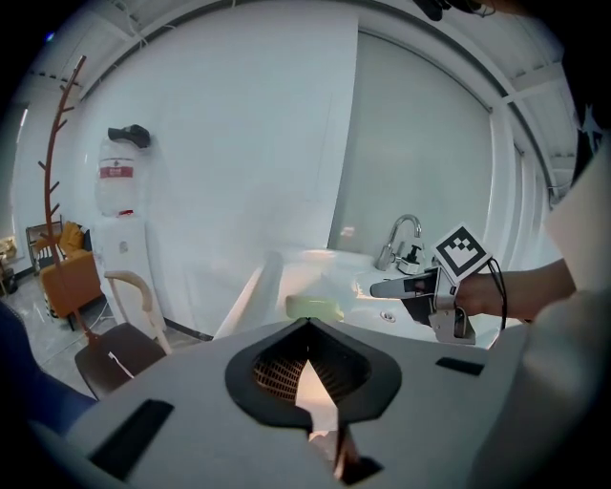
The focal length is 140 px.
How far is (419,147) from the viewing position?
653 millimetres

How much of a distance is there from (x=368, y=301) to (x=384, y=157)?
30.01 inches

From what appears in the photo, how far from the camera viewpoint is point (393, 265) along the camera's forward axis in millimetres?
626

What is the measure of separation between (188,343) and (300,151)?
1412 mm

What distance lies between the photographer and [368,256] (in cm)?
67.3

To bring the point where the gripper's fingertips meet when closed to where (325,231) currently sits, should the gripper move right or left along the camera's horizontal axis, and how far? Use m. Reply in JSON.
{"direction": "right", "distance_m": 0.080}

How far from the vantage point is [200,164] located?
1.821 ft

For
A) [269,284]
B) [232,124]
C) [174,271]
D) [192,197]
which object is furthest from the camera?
[174,271]

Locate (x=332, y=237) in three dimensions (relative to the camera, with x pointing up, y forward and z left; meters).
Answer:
(0.038, 0.774, -0.150)

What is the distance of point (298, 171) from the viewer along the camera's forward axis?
567 millimetres

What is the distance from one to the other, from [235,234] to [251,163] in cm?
32.9

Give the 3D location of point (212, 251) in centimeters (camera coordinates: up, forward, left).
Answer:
(-3.8, 66.1, 47.2)

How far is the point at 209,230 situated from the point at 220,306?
1.469ft

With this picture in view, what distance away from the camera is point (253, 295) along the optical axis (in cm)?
29.7

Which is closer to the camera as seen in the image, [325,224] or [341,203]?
[325,224]

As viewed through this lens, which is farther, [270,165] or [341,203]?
[341,203]

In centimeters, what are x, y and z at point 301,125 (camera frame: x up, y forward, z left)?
(51.1, 51.7, 1.7)

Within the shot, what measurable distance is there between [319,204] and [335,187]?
10.1 cm

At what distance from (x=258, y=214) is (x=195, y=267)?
49.0 cm

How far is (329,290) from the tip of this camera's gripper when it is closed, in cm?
36.7

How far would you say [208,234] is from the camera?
2.097ft

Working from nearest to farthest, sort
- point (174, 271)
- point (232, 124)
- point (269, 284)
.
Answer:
point (269, 284)
point (232, 124)
point (174, 271)

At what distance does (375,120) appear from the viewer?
2.051 feet

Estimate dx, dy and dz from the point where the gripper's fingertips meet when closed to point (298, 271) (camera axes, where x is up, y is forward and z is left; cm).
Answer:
(-4.4, 39.2, 3.2)

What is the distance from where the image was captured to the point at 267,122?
0.513 metres

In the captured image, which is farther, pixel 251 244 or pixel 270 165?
pixel 251 244

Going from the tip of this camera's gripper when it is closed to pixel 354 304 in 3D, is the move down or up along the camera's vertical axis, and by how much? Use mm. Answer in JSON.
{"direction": "down", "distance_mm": 191}
